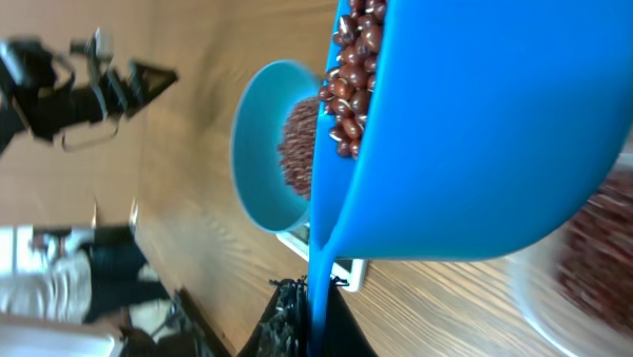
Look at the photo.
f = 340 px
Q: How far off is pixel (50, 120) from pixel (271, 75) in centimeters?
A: 35.0 centimeters
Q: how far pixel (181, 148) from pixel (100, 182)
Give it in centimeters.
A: 37.9 centimeters
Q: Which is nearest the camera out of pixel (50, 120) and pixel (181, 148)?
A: Pixel (50, 120)
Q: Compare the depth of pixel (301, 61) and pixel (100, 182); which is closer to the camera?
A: Pixel (301, 61)
